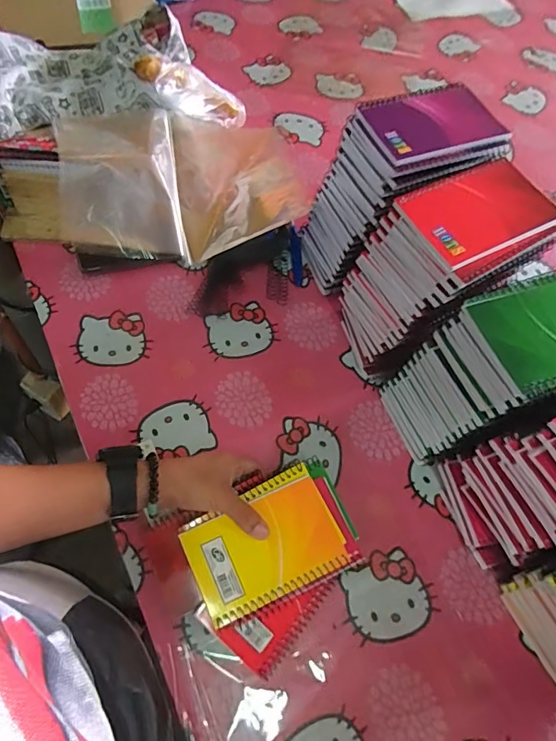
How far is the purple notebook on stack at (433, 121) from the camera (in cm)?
44.9
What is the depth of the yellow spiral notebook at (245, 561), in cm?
40.7
